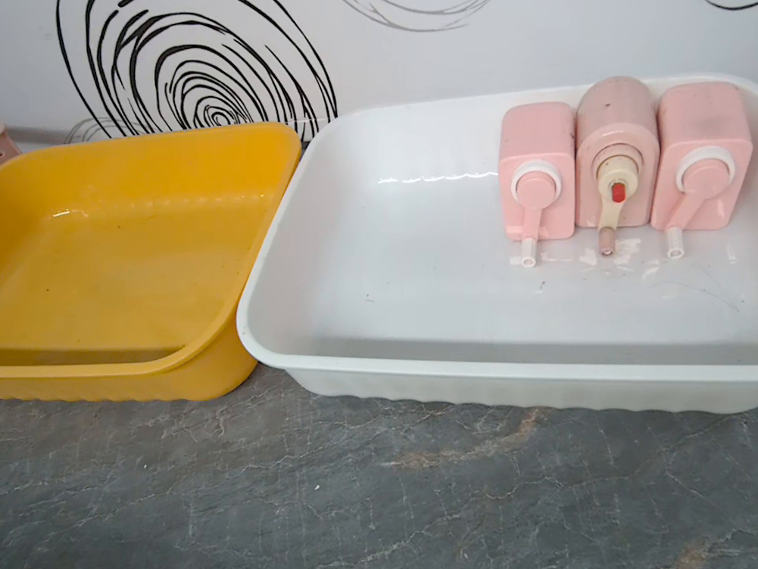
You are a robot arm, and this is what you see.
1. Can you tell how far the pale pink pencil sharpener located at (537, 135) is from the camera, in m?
0.360 m
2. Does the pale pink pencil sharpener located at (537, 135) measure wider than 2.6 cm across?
Yes
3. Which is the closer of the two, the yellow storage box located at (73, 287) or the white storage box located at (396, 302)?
The white storage box
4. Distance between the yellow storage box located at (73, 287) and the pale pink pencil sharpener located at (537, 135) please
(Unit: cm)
45.5 cm
